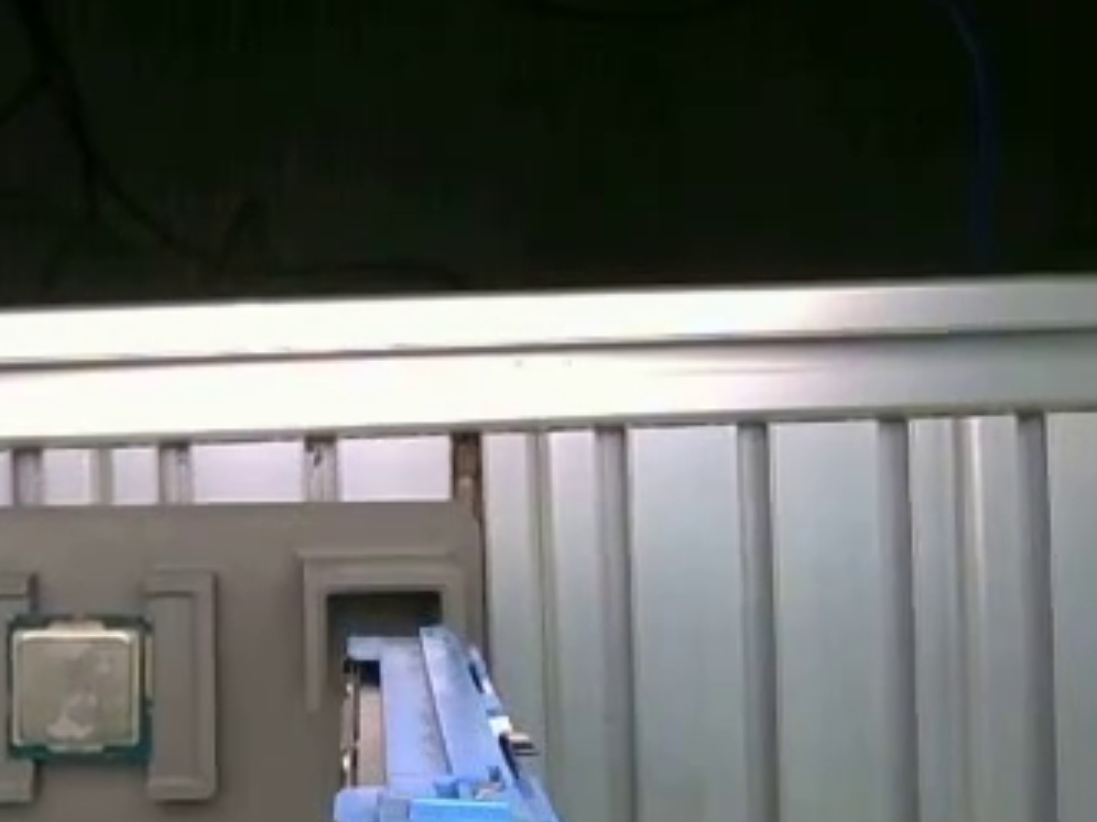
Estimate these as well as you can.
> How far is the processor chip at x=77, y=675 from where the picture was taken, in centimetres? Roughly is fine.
33 cm
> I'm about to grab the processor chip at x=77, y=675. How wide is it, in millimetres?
35 mm
